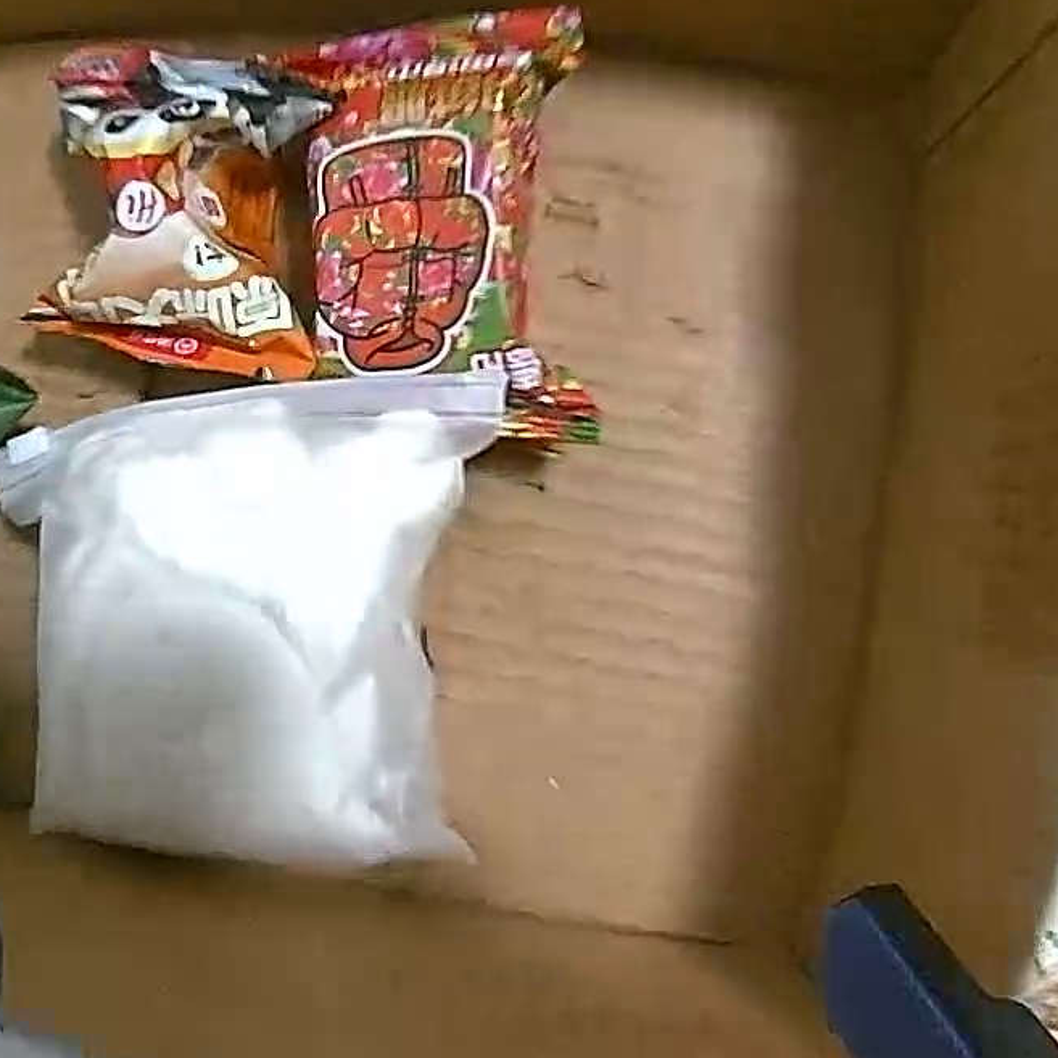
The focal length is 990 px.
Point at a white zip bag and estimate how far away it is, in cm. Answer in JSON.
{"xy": [240, 624], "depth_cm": 20.5}
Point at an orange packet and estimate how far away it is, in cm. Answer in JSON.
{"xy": [176, 223], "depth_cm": 21.0}
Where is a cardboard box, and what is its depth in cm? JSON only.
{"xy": [738, 1029], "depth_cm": 19.2}
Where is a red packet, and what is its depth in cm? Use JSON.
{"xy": [424, 205], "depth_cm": 21.9}
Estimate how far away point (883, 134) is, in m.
0.233
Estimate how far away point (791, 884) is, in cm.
24.5
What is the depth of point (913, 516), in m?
0.219
